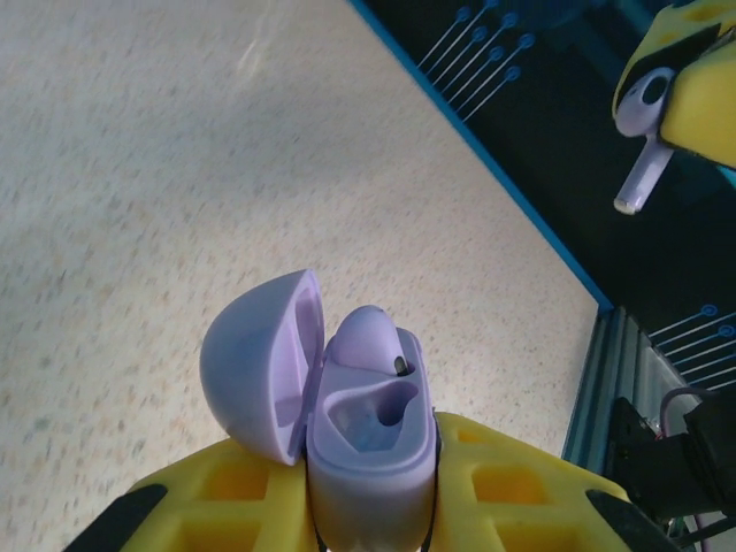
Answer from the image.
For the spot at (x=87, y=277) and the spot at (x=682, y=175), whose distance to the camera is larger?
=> spot at (x=682, y=175)
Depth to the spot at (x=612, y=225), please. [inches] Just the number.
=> 25.0
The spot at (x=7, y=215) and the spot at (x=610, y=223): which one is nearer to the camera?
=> spot at (x=7, y=215)
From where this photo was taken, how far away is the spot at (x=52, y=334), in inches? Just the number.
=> 7.8
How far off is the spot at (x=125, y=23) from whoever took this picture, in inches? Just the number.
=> 13.1
